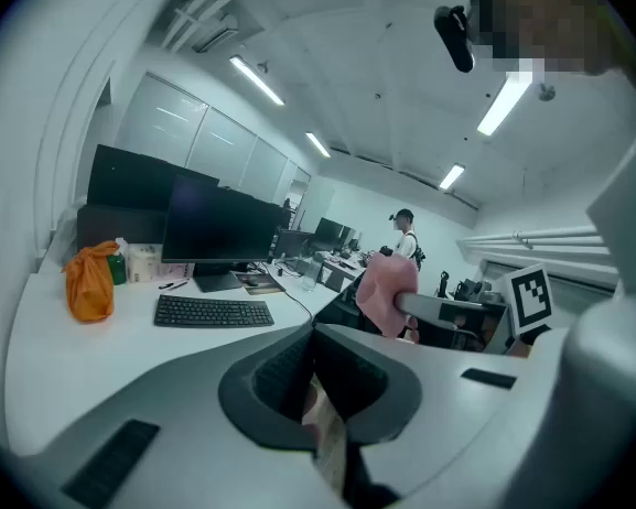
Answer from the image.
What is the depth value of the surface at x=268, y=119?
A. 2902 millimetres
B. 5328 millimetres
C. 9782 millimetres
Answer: A
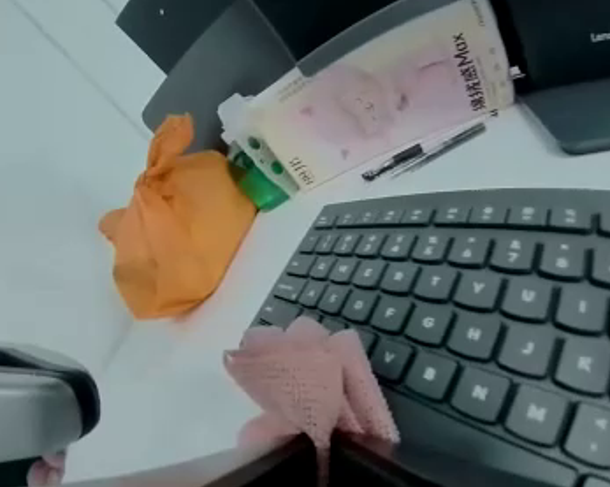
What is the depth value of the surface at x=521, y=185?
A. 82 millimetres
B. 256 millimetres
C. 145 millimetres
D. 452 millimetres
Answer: C
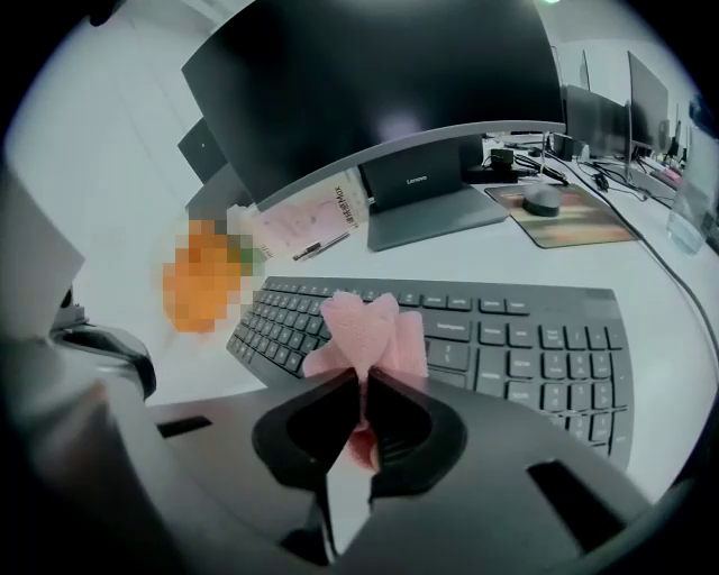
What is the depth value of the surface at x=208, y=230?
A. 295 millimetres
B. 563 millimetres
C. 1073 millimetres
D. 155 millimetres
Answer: A
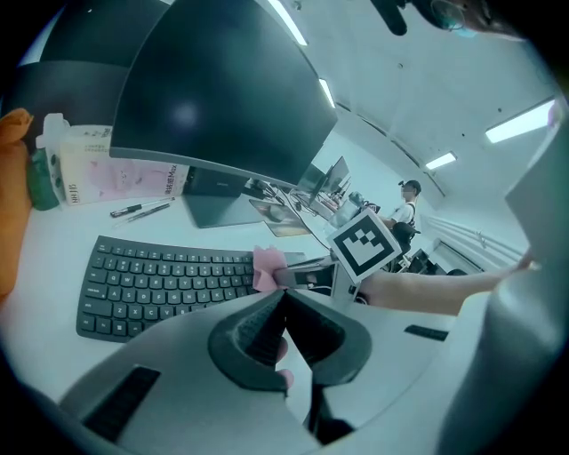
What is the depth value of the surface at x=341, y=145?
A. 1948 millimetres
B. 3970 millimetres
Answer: B
